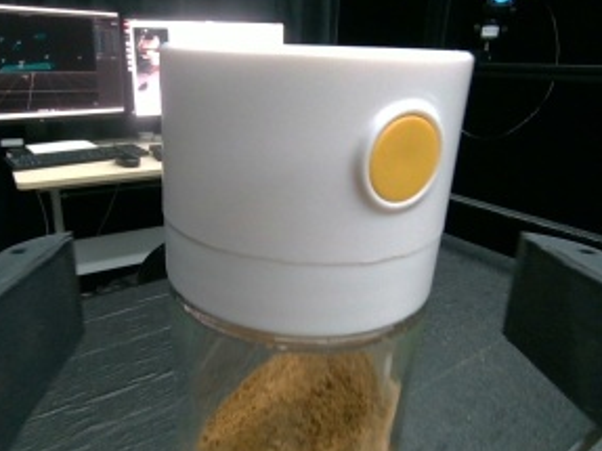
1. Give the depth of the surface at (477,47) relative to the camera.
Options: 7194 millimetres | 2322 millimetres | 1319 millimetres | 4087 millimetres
1319 millimetres
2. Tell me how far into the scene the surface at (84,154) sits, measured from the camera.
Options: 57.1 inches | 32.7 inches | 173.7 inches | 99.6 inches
57.1 inches
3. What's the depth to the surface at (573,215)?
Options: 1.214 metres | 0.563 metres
1.214 metres
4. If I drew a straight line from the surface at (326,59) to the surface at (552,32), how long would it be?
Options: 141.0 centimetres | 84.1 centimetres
141.0 centimetres
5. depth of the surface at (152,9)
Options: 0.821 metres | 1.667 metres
1.667 metres
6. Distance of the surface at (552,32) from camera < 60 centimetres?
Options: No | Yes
No
